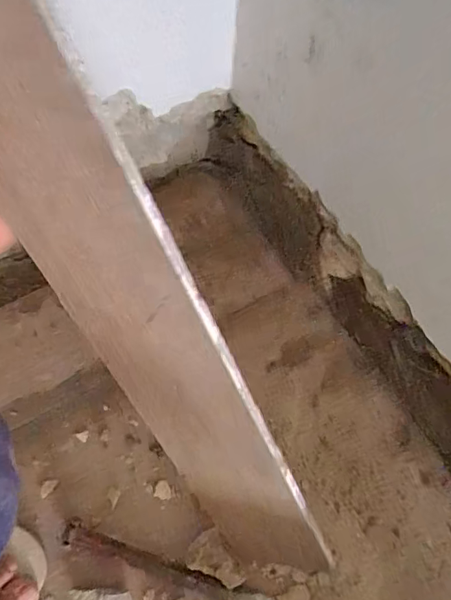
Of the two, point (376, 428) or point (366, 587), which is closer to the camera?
point (366, 587)

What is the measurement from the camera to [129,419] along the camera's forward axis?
49.8 centimetres

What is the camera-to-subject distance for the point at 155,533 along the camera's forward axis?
17.58 inches

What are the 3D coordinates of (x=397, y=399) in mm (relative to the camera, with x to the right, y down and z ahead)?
(187, 109, 520)

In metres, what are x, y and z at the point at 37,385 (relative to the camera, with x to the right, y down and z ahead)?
(-0.212, 0.097, 0.504)

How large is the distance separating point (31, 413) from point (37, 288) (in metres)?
0.155

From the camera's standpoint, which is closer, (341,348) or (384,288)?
(384,288)

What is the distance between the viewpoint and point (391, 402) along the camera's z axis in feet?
1.709

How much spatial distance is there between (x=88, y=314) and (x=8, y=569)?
0.288 m

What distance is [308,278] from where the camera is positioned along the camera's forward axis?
0.568m

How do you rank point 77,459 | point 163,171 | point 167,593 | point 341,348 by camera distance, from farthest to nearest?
point 163,171
point 341,348
point 77,459
point 167,593

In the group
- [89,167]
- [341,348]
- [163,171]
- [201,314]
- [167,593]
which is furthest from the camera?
[163,171]

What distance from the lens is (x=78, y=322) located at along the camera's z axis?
0.984 feet

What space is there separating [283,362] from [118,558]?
26.4cm

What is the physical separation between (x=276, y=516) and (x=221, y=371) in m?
0.162

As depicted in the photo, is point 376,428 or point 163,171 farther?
point 163,171

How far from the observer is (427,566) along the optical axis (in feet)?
1.477

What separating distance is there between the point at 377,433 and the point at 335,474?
0.065 metres

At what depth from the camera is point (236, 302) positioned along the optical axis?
560 millimetres

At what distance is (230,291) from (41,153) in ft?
1.159

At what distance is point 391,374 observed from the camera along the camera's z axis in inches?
20.69

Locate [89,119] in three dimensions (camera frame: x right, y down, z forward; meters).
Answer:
(-0.061, -0.081, 0.206)

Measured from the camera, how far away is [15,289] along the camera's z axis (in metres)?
0.556
